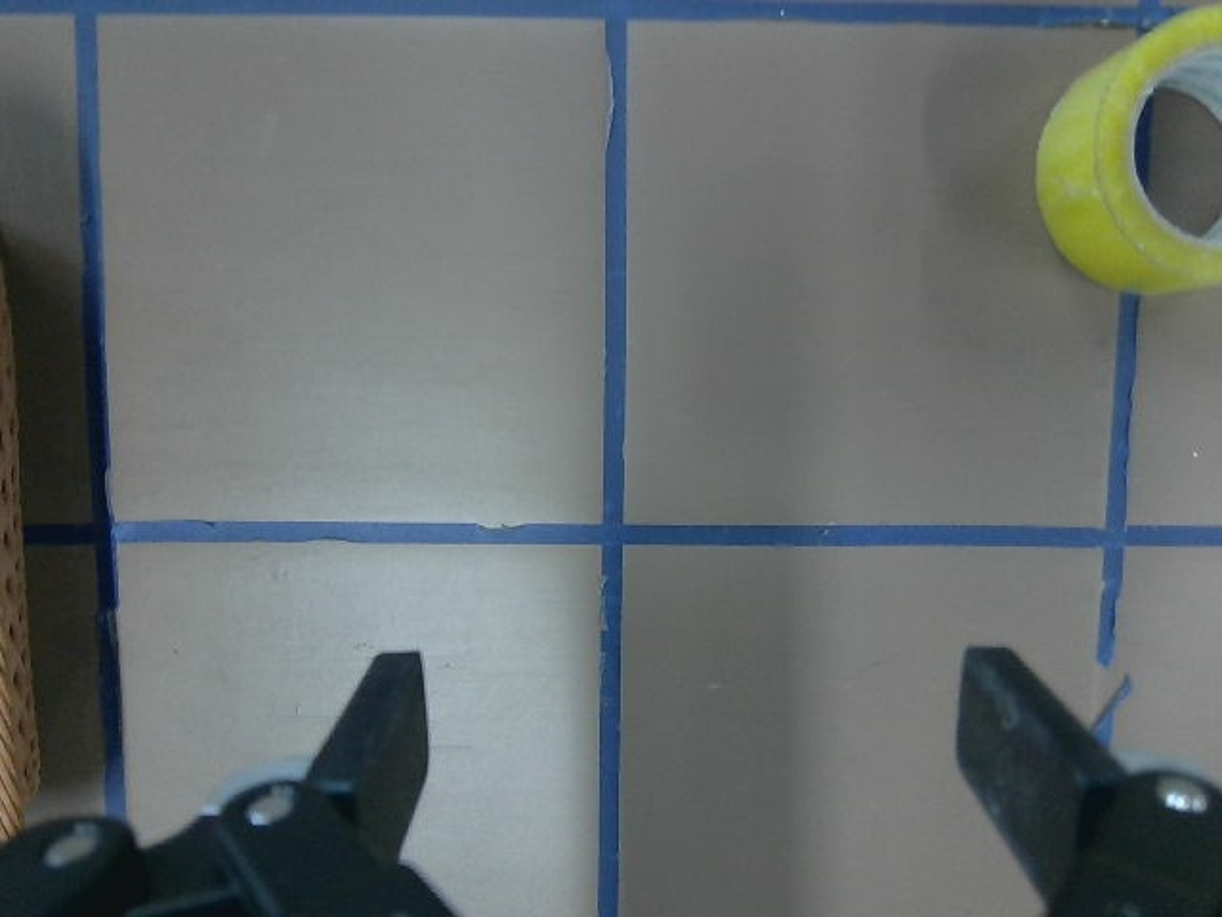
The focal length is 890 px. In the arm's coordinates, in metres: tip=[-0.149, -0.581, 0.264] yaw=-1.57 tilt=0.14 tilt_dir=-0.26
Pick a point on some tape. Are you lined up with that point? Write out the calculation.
Tape: pixel (1104, 224)
Spot straight below the gripper: (644, 497)
Offset right in the picture ≈ 0.190 m
Offset up in the picture ≈ 0.116 m
Picture right, in the arm's axes = (cos(yaw), sin(yaw)) = (cos(-1.57), sin(-1.57)) = (0.001, -1.000)
Picture up, in the arm's axes = (-sin(yaw), cos(yaw)) = (1.000, 0.001)
Move = offset right × picture right + offset up × picture up = 0.190 × (0.001, -1.000) + 0.116 × (1.000, 0.001) = (0.116, -0.190) m
Goal = tip + move = (-0.149, -0.581) + (0.116, -0.190) = (-0.033, -0.771) m
Length of the move = √(0.116² + (-0.190)²) = 0.223 m
Lined up (within 0.02 m)? 0.223 ≥ 0.02, so no
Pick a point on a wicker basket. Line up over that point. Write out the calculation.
Wicker basket: pixel (20, 736)
Spot straight below the gripper: (644, 497)
Offset right in the picture ≈ -0.275 m
Offset up in the picture ≈ -0.097 m
Picture right, in the arm's axes = (cos(yaw), sin(yaw)) = (cos(-1.57), sin(-1.57)) = (0.001, -1.000)
Picture up, in the arm's axes = (-sin(yaw), cos(yaw)) = (1.000, 0.001)
Move = offset right × picture right + offset up × picture up = -0.275 × (0.001, -1.000) + (-0.097) × (1.000, 0.001) = (-0.097, 0.275) m
Goal = tip + move = (-0.149, -0.581) + (-0.097, 0.275) = (-0.246, -0.306) m
Length of the move = √((-0.097)² + 0.275²) = 0.292 m
Lined up to begin with (within 0.02 m)? 0.292 ≥ 0.02, so no
